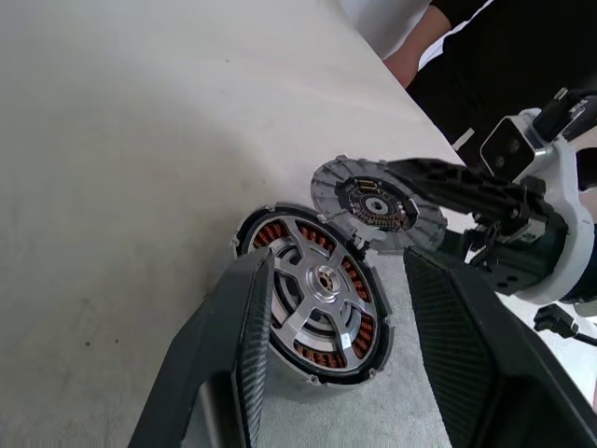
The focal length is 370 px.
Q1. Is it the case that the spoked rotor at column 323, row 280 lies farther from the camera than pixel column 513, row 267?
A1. No

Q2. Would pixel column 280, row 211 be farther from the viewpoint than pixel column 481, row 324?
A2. Yes

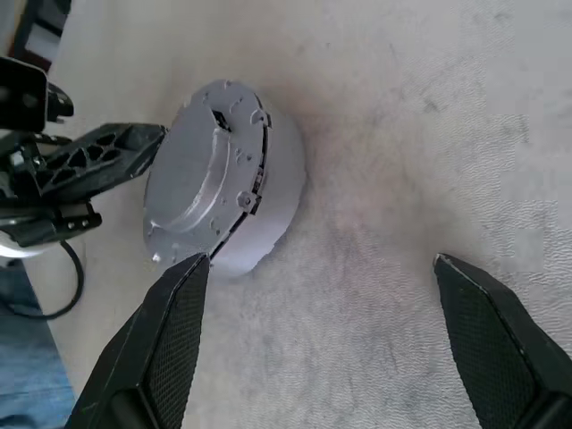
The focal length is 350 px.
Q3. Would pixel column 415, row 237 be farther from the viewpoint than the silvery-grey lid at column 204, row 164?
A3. No

